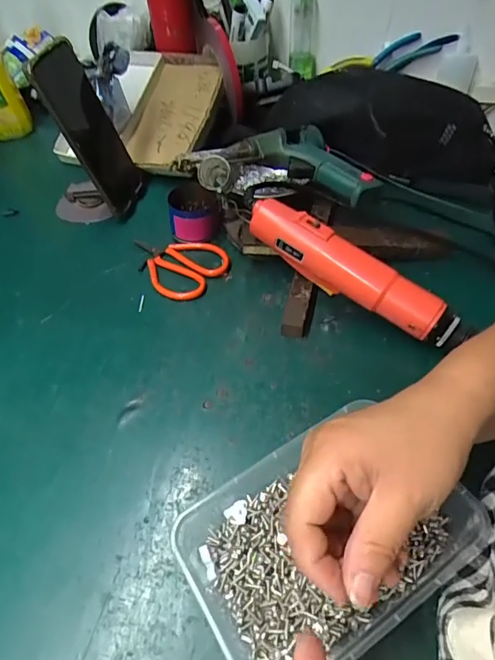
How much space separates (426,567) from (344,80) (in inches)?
18.39

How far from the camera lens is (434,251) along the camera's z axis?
0.447 meters

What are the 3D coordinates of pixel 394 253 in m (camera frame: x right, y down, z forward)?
(0.144, -0.075, 0.449)

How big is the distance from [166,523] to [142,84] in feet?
1.816

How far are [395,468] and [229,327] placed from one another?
0.788 ft

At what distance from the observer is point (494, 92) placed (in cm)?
57.2

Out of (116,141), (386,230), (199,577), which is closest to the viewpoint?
(199,577)

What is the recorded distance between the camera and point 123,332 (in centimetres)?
43.1

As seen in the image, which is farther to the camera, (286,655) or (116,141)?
(116,141)

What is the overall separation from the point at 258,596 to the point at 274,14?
2.245ft

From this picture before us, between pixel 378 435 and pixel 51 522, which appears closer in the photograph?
pixel 378 435

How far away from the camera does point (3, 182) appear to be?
1.952 ft

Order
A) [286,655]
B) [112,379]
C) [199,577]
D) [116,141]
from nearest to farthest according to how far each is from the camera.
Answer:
[286,655] < [199,577] < [112,379] < [116,141]

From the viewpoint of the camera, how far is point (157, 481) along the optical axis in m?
0.333

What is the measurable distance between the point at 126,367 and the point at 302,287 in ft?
0.576

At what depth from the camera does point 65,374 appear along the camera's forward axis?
1.327ft

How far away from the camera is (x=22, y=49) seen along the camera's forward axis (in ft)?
2.351

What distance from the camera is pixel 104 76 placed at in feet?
1.788

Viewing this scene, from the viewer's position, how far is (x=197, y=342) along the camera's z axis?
41.7 cm

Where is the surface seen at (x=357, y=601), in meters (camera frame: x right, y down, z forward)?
(0.047, 0.116, 0.195)

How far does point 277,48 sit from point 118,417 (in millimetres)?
605

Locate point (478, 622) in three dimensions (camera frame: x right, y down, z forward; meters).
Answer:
(0.093, 0.118, 0.184)
